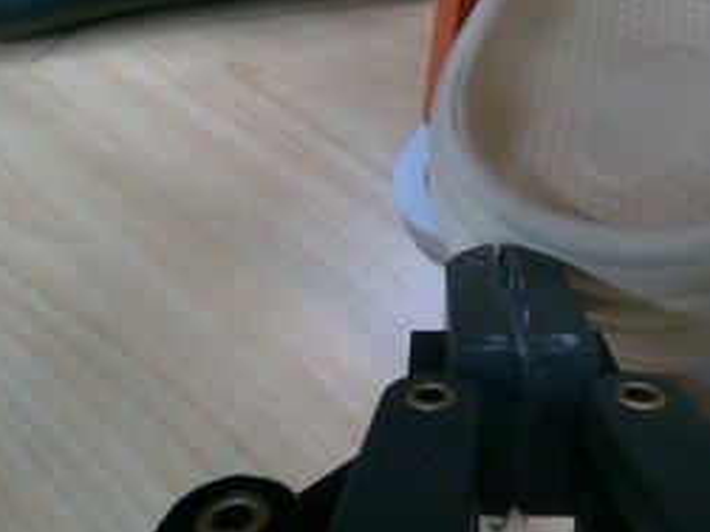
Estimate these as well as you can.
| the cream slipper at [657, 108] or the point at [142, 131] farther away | the point at [142, 131] |
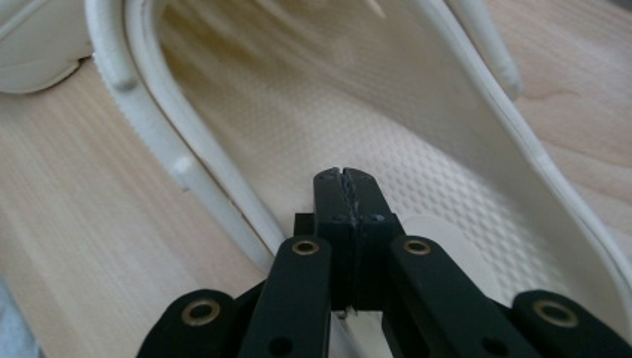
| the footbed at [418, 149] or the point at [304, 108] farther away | the point at [304, 108] |
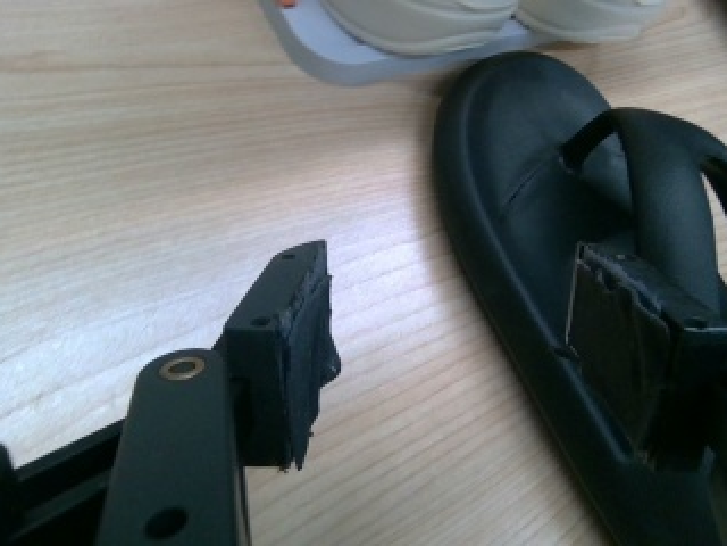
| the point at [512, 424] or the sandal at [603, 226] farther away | the sandal at [603, 226] |
